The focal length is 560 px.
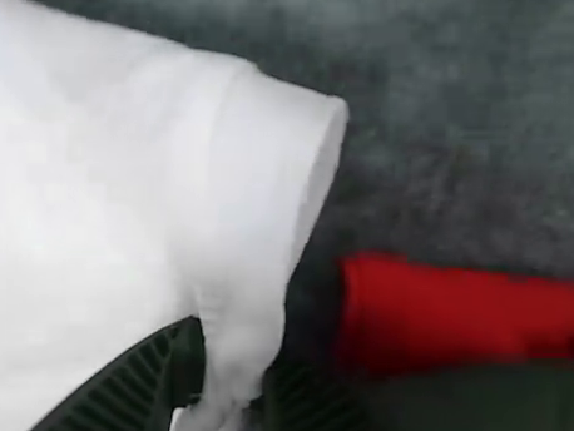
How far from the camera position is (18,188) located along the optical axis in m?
0.120

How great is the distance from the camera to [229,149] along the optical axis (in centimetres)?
11.8

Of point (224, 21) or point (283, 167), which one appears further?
point (224, 21)

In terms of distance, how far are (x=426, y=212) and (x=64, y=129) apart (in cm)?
9.6

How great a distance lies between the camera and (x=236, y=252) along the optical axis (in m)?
0.121

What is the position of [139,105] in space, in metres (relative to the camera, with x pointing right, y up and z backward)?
(-0.031, 0.023, -0.120)

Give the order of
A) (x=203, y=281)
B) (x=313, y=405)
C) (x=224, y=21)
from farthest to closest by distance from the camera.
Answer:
1. (x=224, y=21)
2. (x=203, y=281)
3. (x=313, y=405)

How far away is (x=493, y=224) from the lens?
0.534 feet

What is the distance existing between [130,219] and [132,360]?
32mm

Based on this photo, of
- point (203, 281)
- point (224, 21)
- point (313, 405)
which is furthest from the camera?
point (224, 21)

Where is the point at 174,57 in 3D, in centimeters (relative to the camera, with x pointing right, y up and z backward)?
(-2.4, 3.4, -12.1)

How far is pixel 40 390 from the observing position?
0.128 m

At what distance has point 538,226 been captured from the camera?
0.544 ft

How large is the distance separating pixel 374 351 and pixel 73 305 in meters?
0.070

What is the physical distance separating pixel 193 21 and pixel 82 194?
0.053m

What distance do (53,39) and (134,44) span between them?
1.7 cm

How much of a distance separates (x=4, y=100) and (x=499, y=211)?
0.424 feet

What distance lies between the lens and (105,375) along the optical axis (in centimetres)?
10.2

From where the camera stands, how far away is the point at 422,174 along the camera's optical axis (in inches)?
6.18

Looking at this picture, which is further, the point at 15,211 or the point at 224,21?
the point at 224,21

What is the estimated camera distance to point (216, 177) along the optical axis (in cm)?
11.9

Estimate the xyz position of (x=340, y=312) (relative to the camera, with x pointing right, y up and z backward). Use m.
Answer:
(0.015, -0.027, -0.155)

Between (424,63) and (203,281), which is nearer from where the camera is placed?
(203,281)
